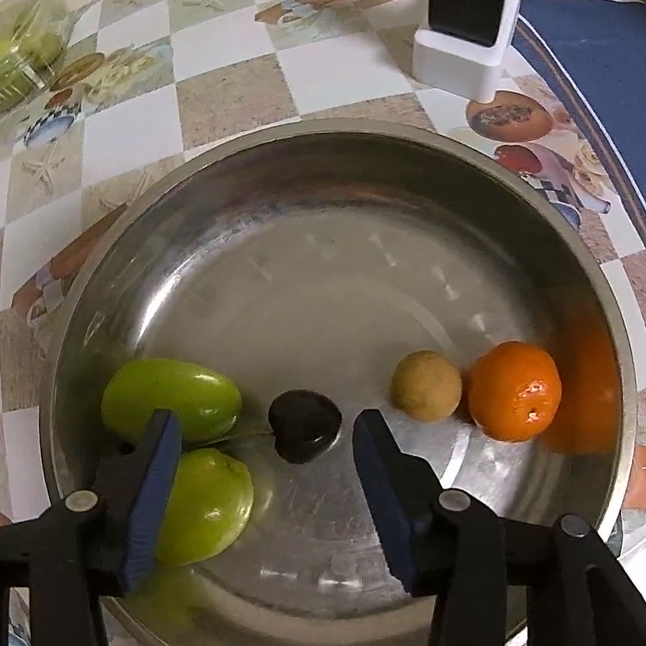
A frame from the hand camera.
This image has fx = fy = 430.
If this photo were printed on thin paper, held up to a light and viewed from the back, on which side would the small tan fruit near 427,386 be: right or left?

left

To swap the places of the orange near 514,390 and the dark fruit near 304,424, which way in the image must the dark fruit near 304,424 move, left or right?

right

To centre the small tan fruit near 427,386 in the photo, should the camera be panned right or left?

right

